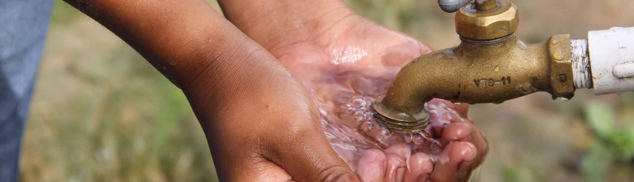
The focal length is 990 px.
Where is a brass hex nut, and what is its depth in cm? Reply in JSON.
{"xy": [560, 67], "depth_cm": 41.4}
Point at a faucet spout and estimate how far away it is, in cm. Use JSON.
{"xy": [475, 78], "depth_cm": 43.2}
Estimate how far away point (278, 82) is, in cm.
44.0
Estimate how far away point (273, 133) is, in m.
0.424
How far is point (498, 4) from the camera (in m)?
0.421
